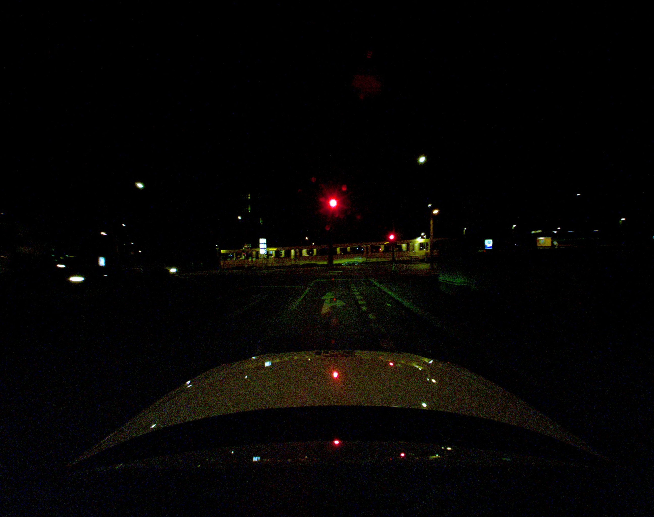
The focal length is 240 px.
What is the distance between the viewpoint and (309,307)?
712 centimetres

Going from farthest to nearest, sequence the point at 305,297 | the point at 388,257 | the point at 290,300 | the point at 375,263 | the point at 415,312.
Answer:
the point at 388,257
the point at 375,263
the point at 305,297
the point at 290,300
the point at 415,312

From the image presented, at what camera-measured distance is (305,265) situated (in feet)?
132

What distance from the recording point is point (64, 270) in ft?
37.3

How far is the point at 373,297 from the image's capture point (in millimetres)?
8777

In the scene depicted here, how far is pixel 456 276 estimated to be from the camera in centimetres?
793

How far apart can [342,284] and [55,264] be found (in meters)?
13.5

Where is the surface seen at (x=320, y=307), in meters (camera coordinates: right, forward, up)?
(-0.32, 7.15, -1.45)

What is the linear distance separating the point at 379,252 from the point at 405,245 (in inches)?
157

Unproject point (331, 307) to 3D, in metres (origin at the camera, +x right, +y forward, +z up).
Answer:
(-0.01, 7.20, -1.45)

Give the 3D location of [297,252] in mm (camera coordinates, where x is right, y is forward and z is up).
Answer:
(-5423, 38994, 662)

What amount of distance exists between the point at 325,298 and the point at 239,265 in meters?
34.9

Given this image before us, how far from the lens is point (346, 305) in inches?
290

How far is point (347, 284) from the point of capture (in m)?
13.1

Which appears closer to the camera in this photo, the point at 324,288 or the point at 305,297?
the point at 305,297

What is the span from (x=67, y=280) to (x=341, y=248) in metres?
29.4

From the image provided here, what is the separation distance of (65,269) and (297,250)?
28.4m

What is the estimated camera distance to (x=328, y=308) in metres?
7.00

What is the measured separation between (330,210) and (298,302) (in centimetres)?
1340

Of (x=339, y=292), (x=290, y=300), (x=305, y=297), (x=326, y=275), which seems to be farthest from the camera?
(x=326, y=275)

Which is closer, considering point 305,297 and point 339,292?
point 305,297

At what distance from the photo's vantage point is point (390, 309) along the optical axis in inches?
271

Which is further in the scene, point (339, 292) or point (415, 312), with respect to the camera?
point (339, 292)
